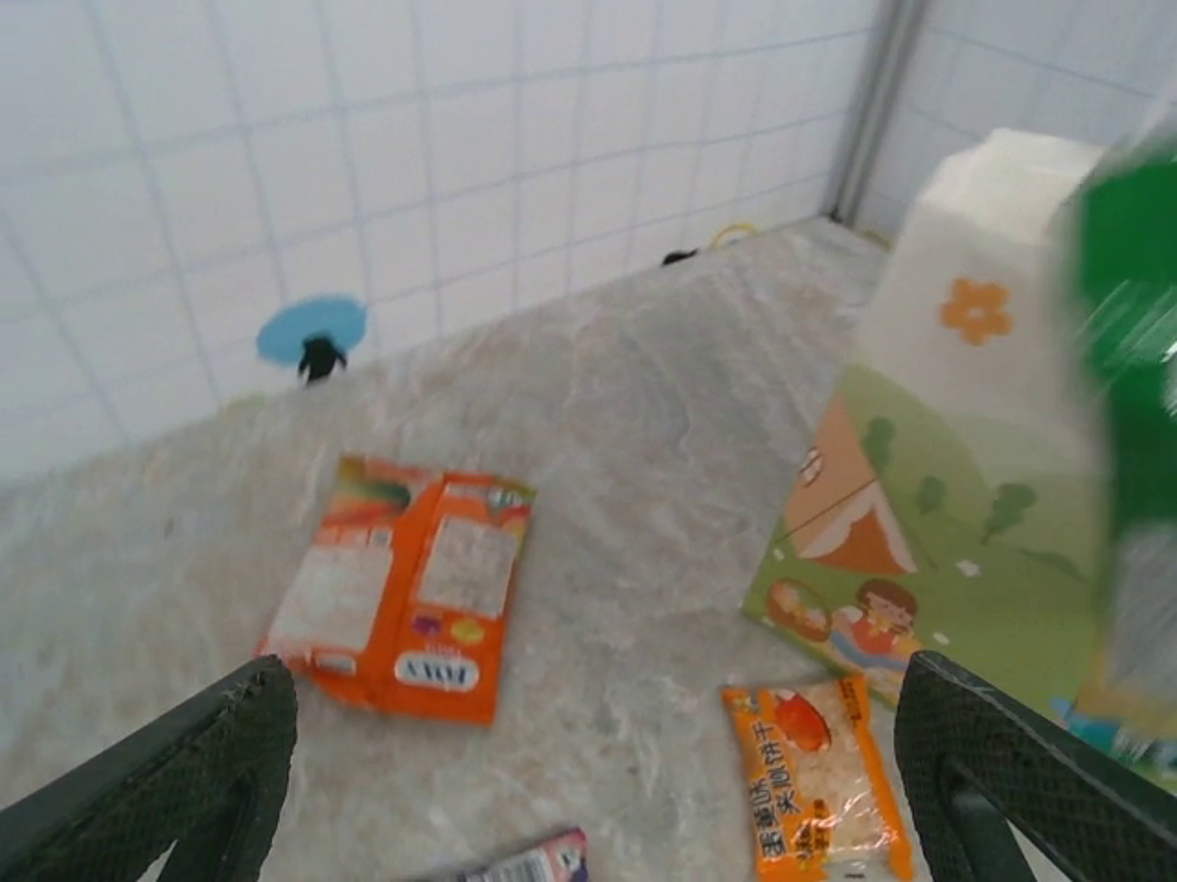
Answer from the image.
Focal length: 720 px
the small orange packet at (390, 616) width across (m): 0.12
